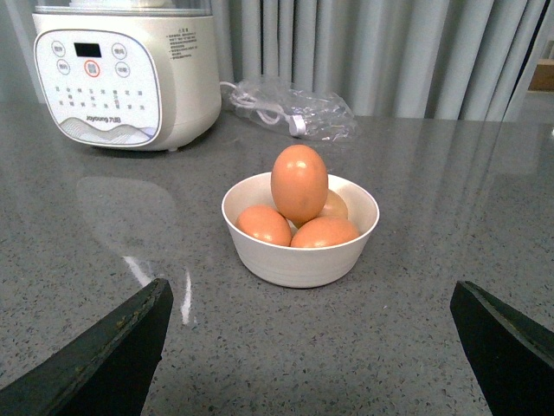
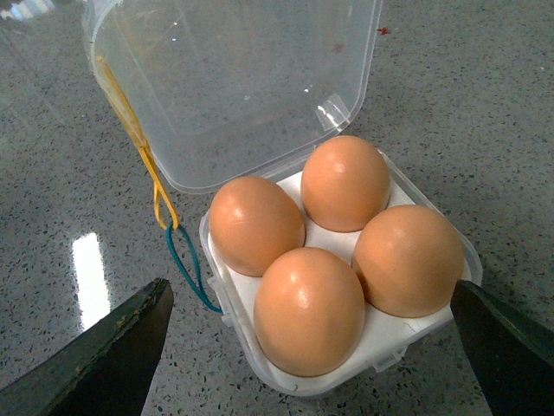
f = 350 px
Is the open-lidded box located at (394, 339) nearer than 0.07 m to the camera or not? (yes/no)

no

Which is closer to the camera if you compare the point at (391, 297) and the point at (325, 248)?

the point at (391, 297)

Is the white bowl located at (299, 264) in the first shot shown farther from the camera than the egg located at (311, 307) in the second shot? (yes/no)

yes

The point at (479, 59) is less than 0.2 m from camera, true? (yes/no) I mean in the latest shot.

no

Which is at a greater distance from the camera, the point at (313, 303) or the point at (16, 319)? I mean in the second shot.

the point at (16, 319)

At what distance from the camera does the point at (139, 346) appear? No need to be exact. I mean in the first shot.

0.08 m

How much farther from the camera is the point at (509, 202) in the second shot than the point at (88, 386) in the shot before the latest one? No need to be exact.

0.12 m

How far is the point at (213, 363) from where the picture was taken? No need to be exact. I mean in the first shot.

0.20 m

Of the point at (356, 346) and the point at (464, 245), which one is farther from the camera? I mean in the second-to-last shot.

the point at (464, 245)

